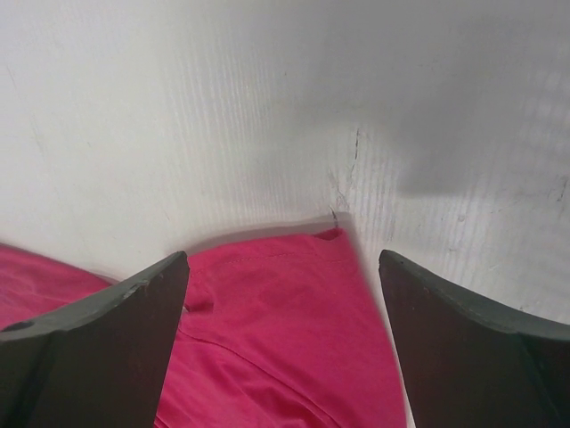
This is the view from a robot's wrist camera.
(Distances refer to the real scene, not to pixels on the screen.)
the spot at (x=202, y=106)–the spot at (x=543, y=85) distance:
15.2 centimeters
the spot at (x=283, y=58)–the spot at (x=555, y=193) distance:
13.1 centimeters
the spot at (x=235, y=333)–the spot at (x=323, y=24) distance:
21.2 centimeters
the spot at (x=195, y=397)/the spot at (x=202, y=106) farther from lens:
The spot at (x=195, y=397)
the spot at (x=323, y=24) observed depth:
14.5 centimeters
